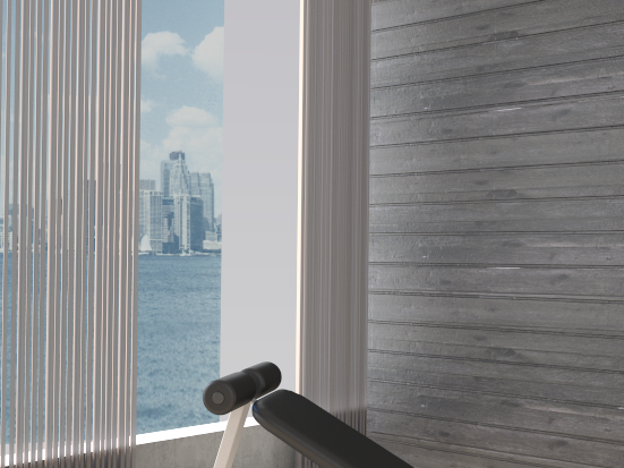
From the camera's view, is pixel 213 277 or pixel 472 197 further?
pixel 213 277

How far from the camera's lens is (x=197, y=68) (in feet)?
111

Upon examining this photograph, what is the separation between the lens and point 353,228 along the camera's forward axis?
5.00 m

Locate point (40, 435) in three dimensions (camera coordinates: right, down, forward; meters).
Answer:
(-0.99, 0.74, 3.72)

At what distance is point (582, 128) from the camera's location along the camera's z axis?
3.67 metres

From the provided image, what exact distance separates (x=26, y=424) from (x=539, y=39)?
7.82ft

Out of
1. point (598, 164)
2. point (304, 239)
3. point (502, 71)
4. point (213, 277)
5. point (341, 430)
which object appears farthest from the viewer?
point (213, 277)

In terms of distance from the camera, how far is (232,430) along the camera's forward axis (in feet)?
8.22

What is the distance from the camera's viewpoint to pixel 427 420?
412 centimetres

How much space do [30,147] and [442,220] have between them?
1626 millimetres

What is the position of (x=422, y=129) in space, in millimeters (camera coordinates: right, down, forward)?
(464, -434, 4179)

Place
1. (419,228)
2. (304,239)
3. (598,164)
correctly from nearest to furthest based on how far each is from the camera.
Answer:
1. (598,164)
2. (419,228)
3. (304,239)

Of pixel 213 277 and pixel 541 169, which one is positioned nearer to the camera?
pixel 541 169

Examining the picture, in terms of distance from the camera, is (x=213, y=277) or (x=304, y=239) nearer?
(x=304, y=239)

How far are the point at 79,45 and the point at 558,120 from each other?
1.84 meters

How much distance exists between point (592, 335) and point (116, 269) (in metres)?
1.84

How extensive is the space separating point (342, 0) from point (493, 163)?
145 centimetres

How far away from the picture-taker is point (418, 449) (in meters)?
4.15

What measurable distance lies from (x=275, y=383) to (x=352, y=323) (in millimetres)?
2342

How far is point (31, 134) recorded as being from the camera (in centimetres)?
370

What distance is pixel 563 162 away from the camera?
3723 millimetres

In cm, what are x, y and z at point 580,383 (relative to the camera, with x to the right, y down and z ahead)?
(99, 55, 365)

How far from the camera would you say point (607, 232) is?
11.8 feet
